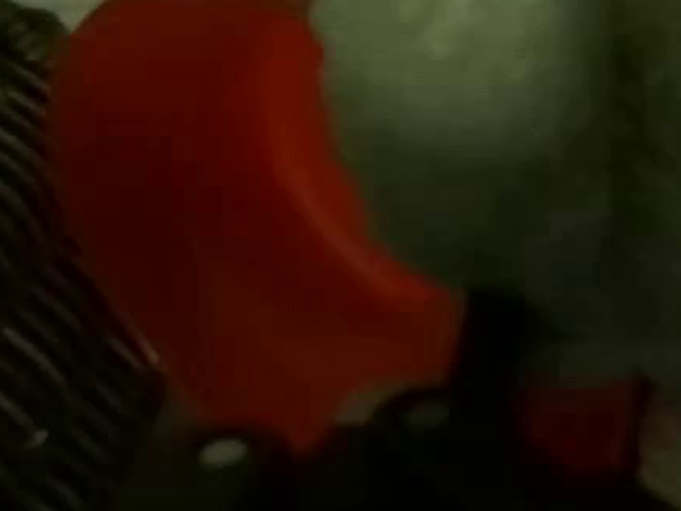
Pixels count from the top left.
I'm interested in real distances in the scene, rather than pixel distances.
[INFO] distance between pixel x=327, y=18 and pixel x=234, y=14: 10.0 cm
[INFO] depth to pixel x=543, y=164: 11.4 cm
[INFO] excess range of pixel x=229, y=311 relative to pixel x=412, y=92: 14.0 cm
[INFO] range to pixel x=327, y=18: 11.6 cm
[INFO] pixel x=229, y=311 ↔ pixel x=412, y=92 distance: 14.6 cm
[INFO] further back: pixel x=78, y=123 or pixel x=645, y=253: Pixel x=78, y=123
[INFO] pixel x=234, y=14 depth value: 21.2 cm
